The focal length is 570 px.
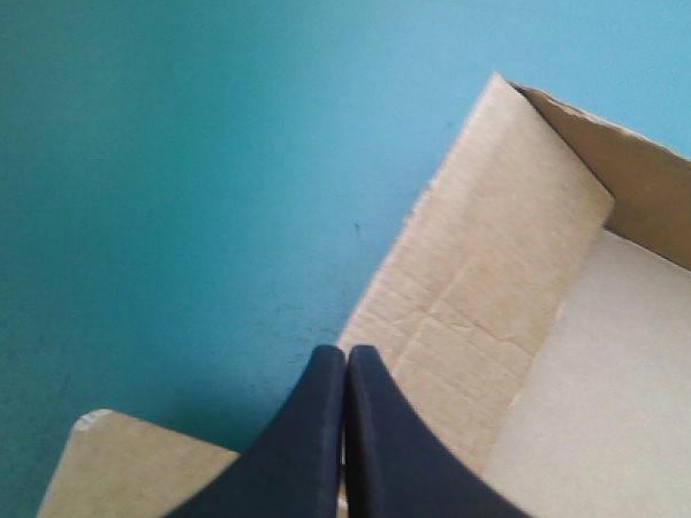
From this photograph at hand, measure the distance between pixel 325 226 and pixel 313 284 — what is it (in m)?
0.04

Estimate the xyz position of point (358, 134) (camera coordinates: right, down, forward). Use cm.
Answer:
(0.9, -8.1, 36.4)

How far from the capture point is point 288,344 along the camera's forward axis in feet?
1.12

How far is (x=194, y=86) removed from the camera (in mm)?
380

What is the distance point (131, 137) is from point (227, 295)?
0.418ft

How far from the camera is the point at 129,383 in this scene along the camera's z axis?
0.35m

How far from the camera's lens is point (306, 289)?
348 mm

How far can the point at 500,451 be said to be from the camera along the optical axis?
1.057 feet

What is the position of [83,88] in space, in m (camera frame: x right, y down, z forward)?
(-0.179, -0.117, 0.386)

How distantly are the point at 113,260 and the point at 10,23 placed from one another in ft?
0.64

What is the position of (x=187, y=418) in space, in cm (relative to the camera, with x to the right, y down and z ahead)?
(-9.3, 9.4, 33.9)

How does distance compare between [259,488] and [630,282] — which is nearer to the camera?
[259,488]

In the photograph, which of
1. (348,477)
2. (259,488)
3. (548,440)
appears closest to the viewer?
(259,488)

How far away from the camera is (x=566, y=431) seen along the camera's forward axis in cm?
32.2

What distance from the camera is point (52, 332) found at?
13.99 inches

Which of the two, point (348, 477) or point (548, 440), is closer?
point (348, 477)

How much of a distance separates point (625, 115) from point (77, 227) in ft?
1.16

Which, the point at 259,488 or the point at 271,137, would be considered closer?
the point at 259,488

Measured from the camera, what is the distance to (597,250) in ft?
1.11

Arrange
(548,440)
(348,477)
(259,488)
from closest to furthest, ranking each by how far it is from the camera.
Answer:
1. (259,488)
2. (348,477)
3. (548,440)

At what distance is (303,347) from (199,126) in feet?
0.53

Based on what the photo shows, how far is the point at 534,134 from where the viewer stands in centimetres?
26.2

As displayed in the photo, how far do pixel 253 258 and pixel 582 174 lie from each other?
0.631ft
